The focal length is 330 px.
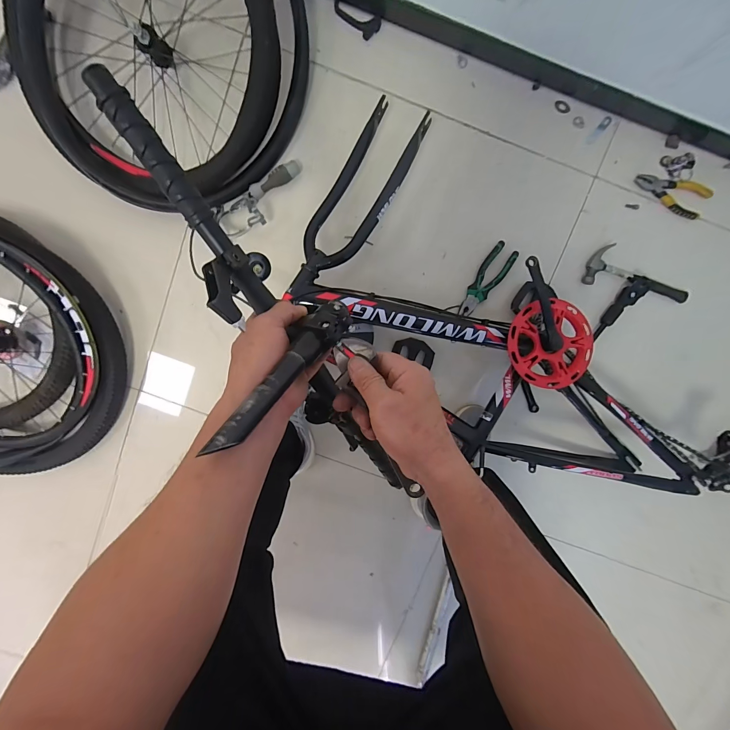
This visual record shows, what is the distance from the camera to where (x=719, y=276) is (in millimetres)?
728

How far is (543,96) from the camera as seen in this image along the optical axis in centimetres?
65.7

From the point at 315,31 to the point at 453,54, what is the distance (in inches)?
10.98

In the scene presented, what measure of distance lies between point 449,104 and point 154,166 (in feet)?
2.096

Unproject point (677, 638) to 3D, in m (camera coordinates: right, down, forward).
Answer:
(0.886, 0.775, 0.925)

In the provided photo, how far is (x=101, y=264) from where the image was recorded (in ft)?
2.474

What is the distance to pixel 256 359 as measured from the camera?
289 mm

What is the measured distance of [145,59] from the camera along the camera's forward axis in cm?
60.2

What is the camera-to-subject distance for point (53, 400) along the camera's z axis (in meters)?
0.754

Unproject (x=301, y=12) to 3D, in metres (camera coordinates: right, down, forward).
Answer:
(-0.115, -0.639, 0.591)

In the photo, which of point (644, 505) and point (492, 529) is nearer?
point (492, 529)

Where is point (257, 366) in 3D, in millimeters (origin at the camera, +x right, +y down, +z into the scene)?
(-95, 1, 287)

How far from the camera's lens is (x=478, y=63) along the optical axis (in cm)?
65.0

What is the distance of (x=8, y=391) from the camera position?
0.727 m

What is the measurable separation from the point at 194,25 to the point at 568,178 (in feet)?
2.690

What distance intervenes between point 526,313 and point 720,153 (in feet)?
1.685

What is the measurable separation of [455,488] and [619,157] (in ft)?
2.654

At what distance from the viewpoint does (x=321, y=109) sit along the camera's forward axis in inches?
26.93

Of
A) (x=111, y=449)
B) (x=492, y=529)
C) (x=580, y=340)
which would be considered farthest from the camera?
(x=111, y=449)

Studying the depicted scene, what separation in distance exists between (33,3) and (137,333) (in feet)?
1.888

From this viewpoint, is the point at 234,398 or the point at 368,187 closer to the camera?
the point at 234,398

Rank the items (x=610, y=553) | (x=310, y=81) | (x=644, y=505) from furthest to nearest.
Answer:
(x=610, y=553) → (x=644, y=505) → (x=310, y=81)
